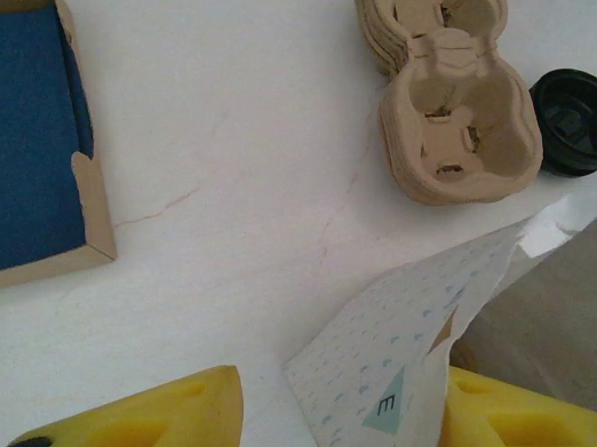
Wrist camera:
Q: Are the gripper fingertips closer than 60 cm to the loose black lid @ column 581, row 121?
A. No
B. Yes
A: B
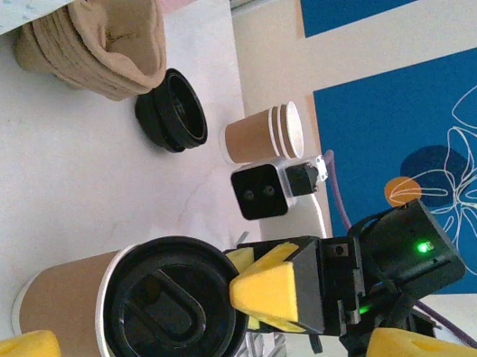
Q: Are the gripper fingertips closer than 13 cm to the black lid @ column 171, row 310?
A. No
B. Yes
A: B
